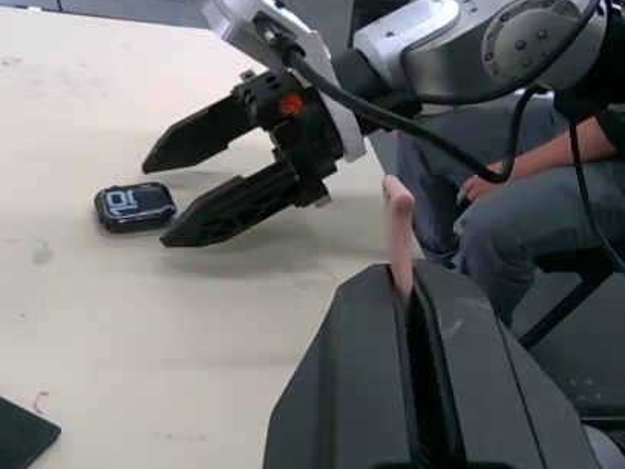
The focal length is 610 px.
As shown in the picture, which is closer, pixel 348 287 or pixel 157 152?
pixel 348 287

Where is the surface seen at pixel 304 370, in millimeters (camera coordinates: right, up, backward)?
(-1, -16, -74)

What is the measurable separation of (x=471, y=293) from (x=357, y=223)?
0.286 metres

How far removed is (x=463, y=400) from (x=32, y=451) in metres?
0.192

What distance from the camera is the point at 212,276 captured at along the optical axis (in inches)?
12.00

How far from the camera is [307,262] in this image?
12.86 inches

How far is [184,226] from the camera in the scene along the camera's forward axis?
30.7cm

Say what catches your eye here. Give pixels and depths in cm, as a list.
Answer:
- pale pink strap (397,216): 8.9 cm

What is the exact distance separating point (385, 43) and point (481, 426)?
29.0 cm

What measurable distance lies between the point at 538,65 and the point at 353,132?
0.348 ft

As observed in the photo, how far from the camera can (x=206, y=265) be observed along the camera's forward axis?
12.25 inches

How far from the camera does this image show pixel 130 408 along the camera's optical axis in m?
0.234

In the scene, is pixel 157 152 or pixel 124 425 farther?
pixel 157 152

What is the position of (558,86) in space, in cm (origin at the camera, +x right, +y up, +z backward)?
(14.4, 8.7, -34.3)

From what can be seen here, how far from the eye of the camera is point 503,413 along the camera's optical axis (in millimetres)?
64

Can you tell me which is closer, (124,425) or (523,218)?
(124,425)

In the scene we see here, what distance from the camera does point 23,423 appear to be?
0.219 meters

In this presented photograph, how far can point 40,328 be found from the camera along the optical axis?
0.854ft
